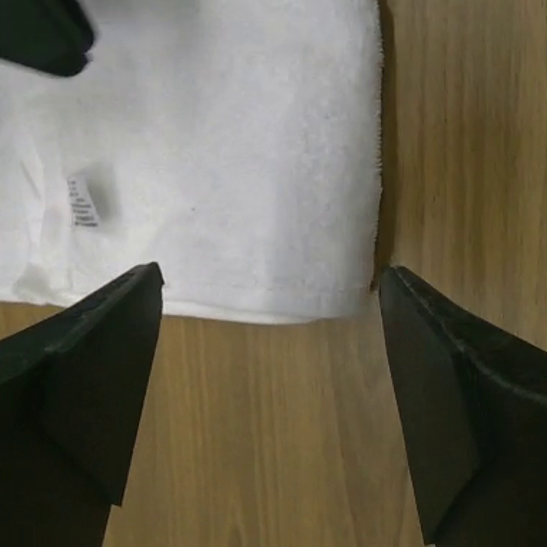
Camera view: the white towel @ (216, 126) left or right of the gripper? left
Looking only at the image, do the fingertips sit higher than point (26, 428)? yes
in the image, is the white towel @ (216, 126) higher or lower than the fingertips higher
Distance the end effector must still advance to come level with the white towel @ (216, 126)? approximately 0.093 metres
